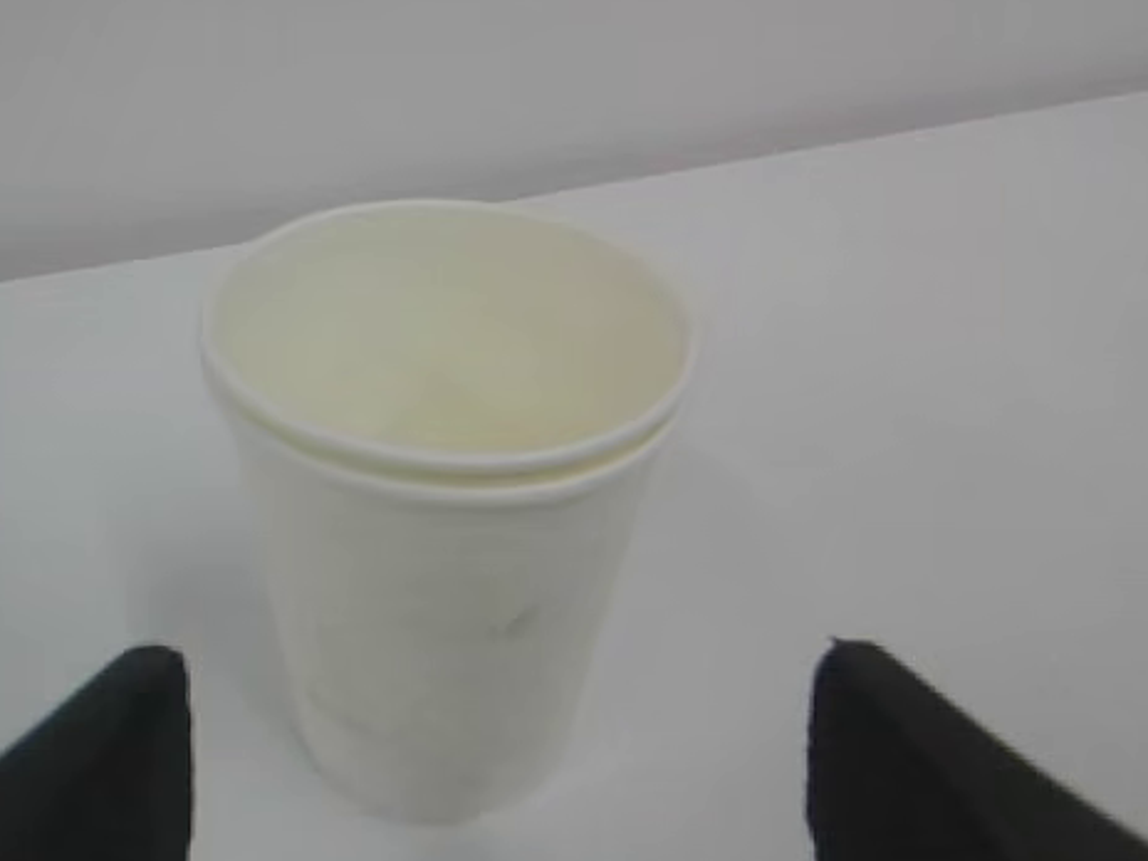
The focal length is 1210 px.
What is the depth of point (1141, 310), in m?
0.372
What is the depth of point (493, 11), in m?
0.388
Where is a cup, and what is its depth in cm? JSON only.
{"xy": [444, 379], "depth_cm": 21.7}
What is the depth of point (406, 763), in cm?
20.3
